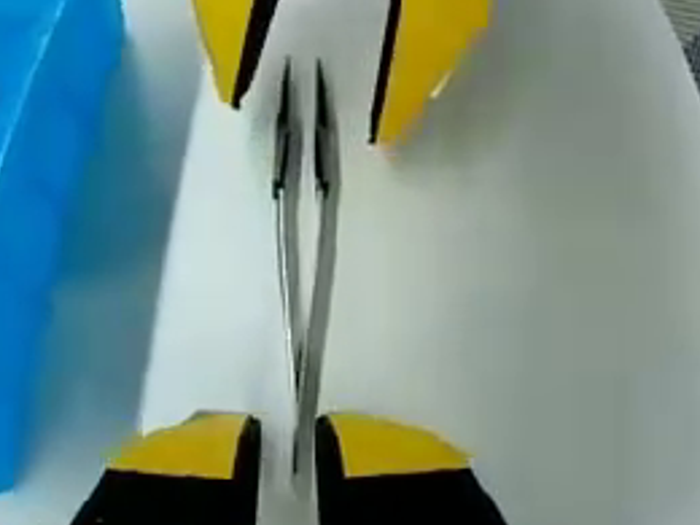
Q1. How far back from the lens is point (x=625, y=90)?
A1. Roughly 0.193 metres from the viewpoint.

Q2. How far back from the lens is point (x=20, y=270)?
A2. Roughly 0.115 metres from the viewpoint.

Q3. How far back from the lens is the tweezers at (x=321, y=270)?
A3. Roughly 0.153 metres from the viewpoint.

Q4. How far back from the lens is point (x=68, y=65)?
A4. Roughly 0.125 metres from the viewpoint.

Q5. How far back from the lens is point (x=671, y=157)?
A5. Roughly 0.185 metres from the viewpoint.

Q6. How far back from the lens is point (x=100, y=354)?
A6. Roughly 0.135 metres from the viewpoint.

